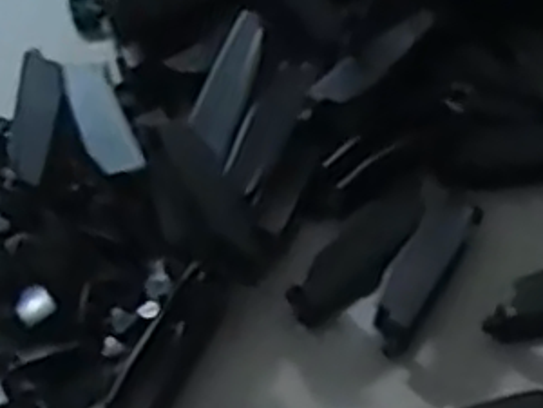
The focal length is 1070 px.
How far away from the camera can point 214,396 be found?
0.37 meters

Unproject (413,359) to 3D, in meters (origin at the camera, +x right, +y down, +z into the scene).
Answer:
(0.052, 0.057, 0.388)

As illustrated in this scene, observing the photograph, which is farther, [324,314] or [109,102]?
[109,102]

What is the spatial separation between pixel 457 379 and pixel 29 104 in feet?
0.64

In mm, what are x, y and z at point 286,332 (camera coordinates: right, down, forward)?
(6, 47, 388)

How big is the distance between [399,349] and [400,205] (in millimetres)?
57

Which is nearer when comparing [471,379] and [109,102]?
[471,379]

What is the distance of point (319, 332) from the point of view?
0.39m

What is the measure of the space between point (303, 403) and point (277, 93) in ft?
0.40

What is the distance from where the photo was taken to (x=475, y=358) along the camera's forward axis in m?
0.39

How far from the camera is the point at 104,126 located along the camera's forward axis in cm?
42.5

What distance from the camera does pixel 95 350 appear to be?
377 mm

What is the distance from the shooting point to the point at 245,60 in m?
0.42

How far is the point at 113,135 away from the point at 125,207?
1.18 inches

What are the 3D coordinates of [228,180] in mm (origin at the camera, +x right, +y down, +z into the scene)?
(-16, -9, 406)

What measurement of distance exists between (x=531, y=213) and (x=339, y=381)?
4.28 inches

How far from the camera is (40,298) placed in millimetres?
394

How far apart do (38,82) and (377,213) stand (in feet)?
0.48

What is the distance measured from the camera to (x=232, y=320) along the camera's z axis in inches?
15.17

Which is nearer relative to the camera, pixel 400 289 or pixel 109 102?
pixel 400 289

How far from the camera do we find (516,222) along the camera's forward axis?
1.390ft
